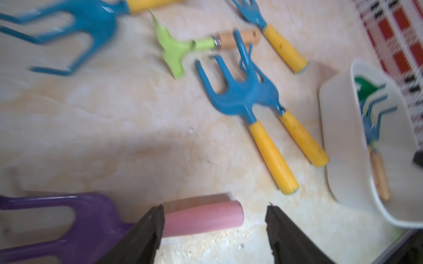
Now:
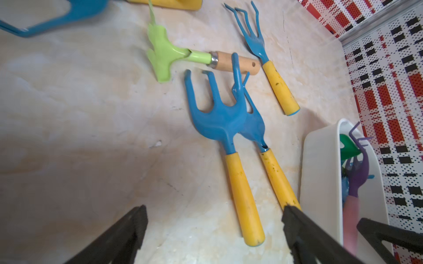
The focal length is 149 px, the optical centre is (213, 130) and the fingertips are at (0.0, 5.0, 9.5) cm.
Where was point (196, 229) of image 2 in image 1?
[239, 191]
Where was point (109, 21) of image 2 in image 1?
[121, 38]
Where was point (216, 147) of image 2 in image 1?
[239, 121]
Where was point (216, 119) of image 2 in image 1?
[232, 96]
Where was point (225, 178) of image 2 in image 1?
[253, 146]
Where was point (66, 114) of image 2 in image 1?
[118, 126]
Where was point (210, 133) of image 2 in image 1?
[231, 110]
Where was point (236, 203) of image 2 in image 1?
[267, 164]
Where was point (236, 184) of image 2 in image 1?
[264, 148]
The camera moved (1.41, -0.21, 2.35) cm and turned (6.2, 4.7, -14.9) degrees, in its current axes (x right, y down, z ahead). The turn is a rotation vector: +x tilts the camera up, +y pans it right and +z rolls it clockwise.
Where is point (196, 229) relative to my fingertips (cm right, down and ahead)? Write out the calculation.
Match in image 1: (239, 191)
Lens distortion: small, but non-square pixels can throw off triangulation
Estimated depth ~ 16.0 cm
Right of the camera ~ -1.8 cm
Down from the camera ~ 10.0 cm
From the fingertips = (right, down, depth) - fingertips = (-1.8, 10.0, 16.0) - (0.0, 5.0, 9.5) = (-1.8, 5.0, 6.5) cm
Between the fingers? no
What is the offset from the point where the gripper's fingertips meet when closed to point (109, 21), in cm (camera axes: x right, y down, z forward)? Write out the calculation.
Match in image 1: (121, 38)
Lens distortion: small
Without the rotation = (121, 38) rotated by (-6.2, -4.7, 14.9) degrees = (135, 34)
Parallax in x = 135 - 109 = 26 px
Pixels from centre = 135 - 213 = -78 px
Depth = (focal length * move right - pixels from centre * move ahead) / parallax = (149 * 1.41 - (-78) * 2.35) / 26 = (210.09 - (-183.3)) / 26 = 393.39 / 26 = 15.1 cm
Right of the camera ~ -10.6 cm
Down from the camera ~ -10.4 cm
From the fingertips = (right, down, depth) - fingertips = (-10.6, -10.4, 15.1) - (0.0, 5.0, 9.5) = (-10.6, -15.4, 5.6) cm
Between the fingers? no
